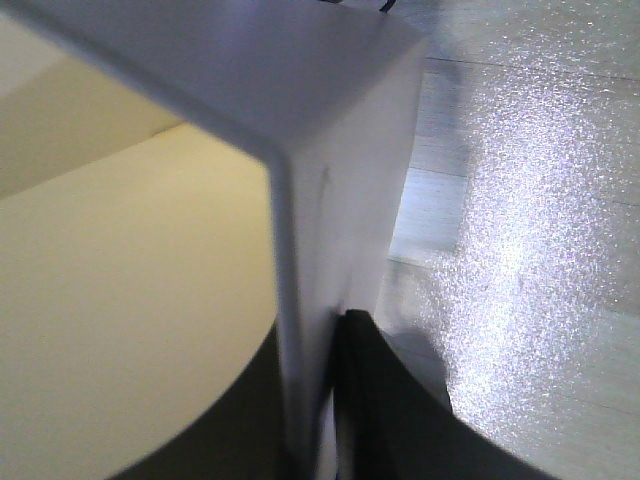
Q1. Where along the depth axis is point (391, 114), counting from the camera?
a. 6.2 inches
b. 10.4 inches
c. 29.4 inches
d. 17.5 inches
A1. a

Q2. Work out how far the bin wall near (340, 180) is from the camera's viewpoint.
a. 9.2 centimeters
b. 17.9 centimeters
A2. a

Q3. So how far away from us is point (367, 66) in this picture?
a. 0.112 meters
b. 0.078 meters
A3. a

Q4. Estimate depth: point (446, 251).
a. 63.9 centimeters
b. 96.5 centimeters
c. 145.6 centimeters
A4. a

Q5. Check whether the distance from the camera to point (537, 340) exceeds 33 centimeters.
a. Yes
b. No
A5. a

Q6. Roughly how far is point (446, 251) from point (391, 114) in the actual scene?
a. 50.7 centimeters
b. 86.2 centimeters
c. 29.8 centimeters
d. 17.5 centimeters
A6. a

